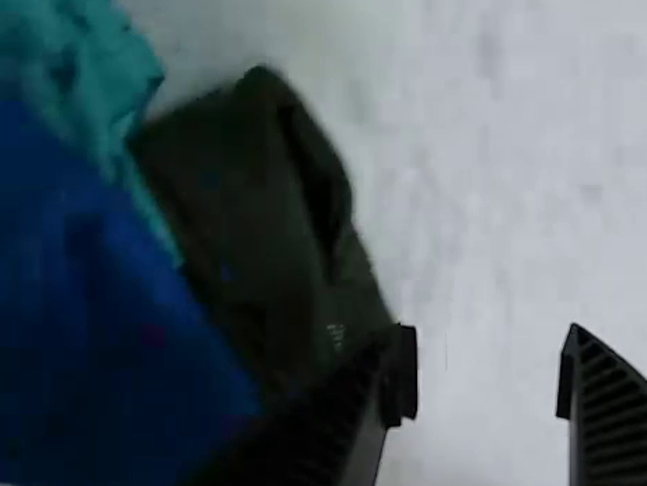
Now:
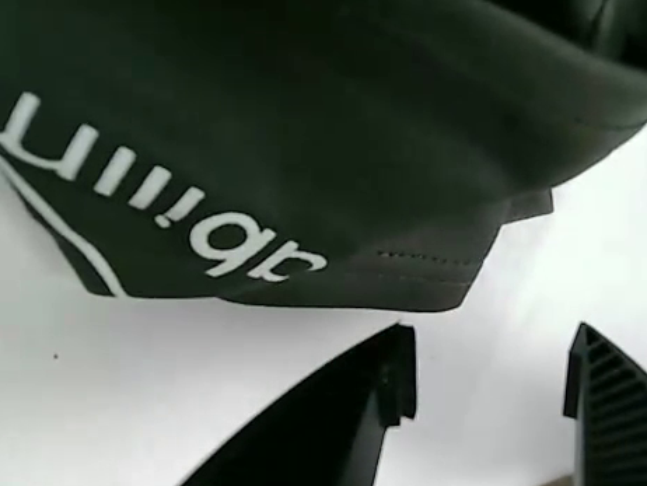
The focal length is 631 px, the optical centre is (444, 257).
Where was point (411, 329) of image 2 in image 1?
on the gripper
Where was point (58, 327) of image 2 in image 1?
out of view
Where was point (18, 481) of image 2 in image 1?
out of view
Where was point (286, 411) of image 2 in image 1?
on the gripper
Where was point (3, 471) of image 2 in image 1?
out of view
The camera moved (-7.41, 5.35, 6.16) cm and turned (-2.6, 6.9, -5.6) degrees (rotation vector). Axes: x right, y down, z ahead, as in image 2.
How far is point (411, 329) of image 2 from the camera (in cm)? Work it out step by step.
Match in image 1: it moves with the camera, so can't triangulate
Depth ≈ 13.6 cm
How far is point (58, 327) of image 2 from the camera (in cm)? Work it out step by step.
Match in image 1: out of view, so can't triangulate
Depth ≈ 16.8 cm
